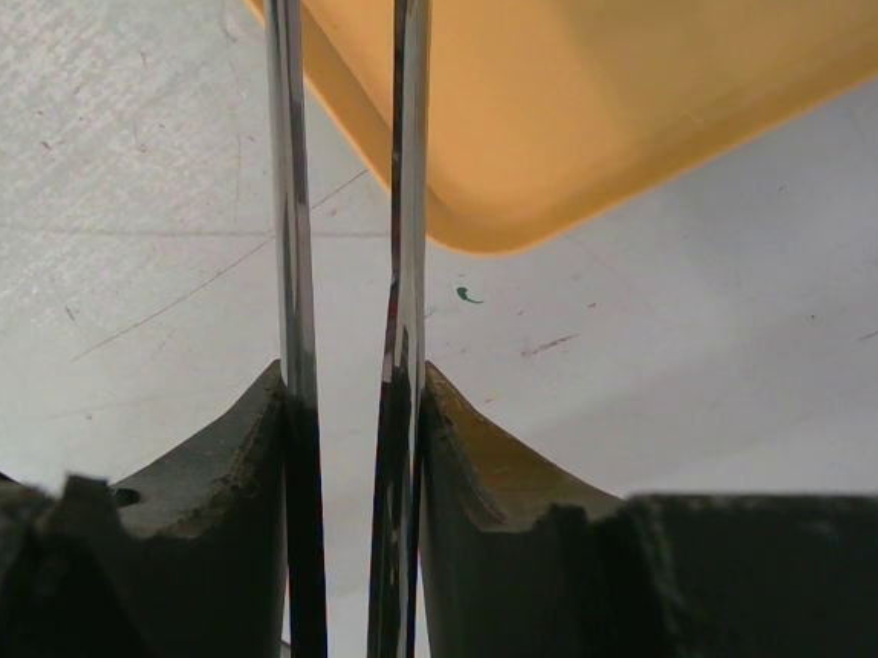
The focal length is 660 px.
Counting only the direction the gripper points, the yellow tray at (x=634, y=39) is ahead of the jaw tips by 10.3cm.
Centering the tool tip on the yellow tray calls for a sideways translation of 8.5cm to the right.
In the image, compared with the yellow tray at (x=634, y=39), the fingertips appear lower.
